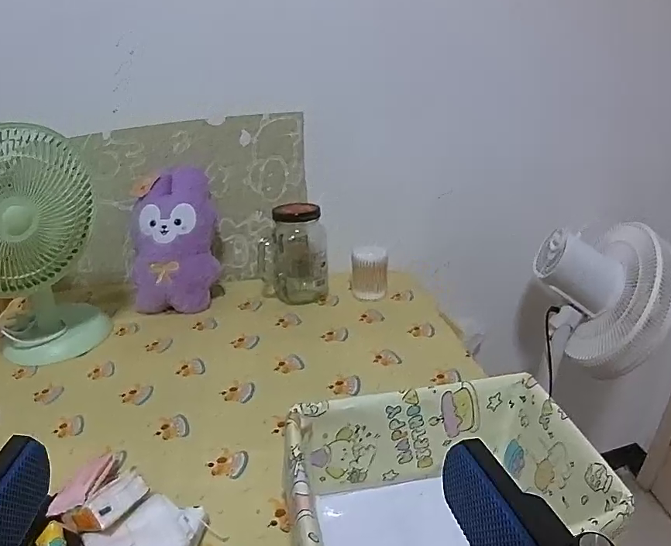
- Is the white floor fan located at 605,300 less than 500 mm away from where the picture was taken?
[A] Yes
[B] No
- [B]
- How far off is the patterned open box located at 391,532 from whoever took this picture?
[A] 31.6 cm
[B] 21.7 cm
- [A]
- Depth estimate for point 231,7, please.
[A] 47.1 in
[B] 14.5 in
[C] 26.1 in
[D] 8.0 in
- [C]
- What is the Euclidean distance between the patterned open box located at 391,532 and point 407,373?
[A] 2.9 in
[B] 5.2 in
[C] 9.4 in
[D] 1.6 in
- [C]
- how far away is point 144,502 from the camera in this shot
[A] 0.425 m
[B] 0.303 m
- [B]
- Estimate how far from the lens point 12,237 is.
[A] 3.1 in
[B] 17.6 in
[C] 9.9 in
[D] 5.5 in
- [B]
